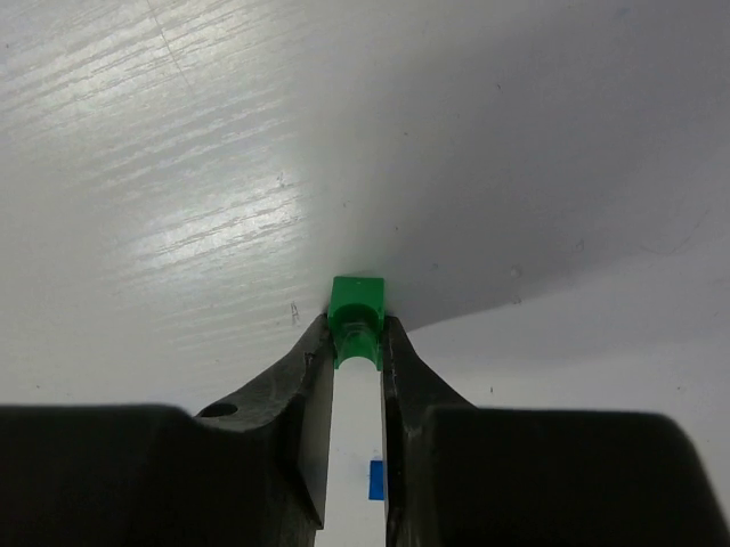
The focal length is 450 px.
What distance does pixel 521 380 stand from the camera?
6.45 inches

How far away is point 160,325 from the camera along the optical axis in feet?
0.49

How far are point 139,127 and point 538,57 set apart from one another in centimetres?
9.8

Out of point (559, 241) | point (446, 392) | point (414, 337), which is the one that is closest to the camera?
point (446, 392)

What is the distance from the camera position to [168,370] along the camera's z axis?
0.536 feet

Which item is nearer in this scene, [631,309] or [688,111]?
[688,111]

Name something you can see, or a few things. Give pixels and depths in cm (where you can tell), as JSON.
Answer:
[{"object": "tiny blue lego", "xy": [376, 480]}, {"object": "small green lego", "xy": [357, 305], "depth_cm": 13.2}]

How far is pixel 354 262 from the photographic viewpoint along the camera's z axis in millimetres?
135

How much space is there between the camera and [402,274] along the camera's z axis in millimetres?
137

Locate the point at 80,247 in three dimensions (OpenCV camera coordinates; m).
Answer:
(-0.088, -0.007, 0.133)

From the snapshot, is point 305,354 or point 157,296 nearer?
point 305,354

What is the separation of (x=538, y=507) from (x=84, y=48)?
0.411 ft

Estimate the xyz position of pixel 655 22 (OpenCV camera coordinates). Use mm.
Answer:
(62, -55, 97)

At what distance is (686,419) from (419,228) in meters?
0.14

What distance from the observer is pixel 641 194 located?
121mm

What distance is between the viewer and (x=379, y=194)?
122mm

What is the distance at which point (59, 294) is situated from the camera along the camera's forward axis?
14.3 centimetres

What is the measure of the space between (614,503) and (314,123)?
4.01 inches
